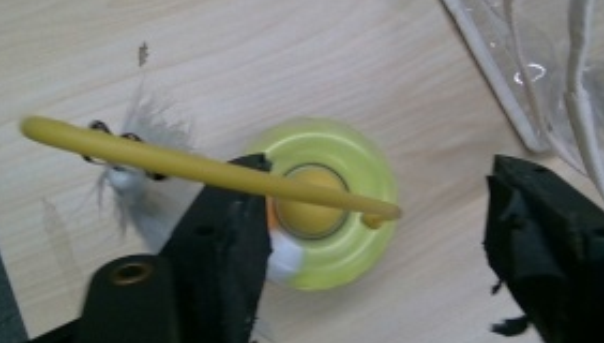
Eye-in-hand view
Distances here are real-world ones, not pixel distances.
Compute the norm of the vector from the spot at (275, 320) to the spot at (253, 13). 194 mm
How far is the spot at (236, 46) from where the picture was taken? 304 mm
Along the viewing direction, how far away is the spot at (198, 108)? 294 mm
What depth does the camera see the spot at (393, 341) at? 273 mm
